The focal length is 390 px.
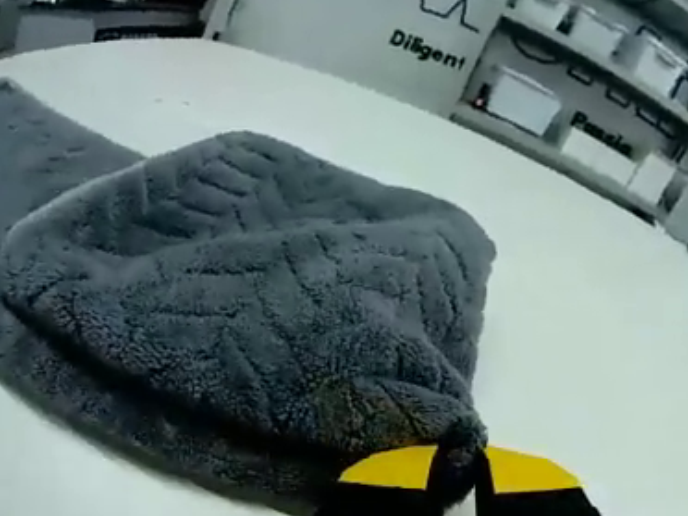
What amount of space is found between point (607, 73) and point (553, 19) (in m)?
0.676

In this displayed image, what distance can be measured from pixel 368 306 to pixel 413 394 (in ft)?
0.103

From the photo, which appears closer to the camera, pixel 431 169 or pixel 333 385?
pixel 333 385

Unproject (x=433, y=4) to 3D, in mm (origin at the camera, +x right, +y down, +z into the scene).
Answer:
(461, -1629, 2091)

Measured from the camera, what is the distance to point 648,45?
1281 mm

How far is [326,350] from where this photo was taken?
11.3cm

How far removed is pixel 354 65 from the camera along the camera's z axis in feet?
7.921

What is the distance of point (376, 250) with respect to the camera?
0.140 m

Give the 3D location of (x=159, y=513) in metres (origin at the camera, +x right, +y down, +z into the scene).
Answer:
(-0.057, 0.068, 0.084)

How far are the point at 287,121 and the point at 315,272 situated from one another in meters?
0.342

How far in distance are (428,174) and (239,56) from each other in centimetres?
62.4

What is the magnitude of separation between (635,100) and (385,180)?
2.534 meters

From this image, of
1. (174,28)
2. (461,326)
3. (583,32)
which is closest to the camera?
(461,326)

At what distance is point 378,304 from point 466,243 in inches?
2.23

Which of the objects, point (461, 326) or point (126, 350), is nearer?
point (126, 350)

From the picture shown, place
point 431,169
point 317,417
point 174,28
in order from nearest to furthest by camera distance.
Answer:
1. point 317,417
2. point 431,169
3. point 174,28

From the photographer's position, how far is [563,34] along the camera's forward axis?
1.618 meters

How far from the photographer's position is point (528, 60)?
2.041 m

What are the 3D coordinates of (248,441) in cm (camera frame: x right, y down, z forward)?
(-3.2, 5.4, 10.8)

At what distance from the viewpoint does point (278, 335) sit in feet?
0.378

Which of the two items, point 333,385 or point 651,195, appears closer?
point 333,385

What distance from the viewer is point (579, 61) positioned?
6.280ft

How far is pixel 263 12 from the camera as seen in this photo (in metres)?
2.301
